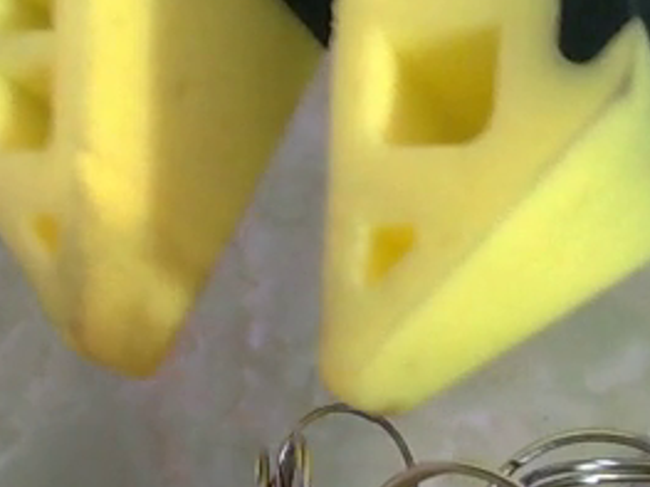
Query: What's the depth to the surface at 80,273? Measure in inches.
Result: Approximately 4.0 inches.
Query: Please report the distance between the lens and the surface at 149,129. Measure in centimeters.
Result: Roughly 10.9 centimeters.
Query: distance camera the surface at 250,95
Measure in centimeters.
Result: The depth is 12.9 centimeters.
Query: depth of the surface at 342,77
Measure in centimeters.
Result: Roughly 8.5 centimeters from the viewpoint.
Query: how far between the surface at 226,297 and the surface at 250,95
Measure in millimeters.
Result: About 281 millimeters apart.
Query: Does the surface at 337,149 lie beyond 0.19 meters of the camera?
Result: No
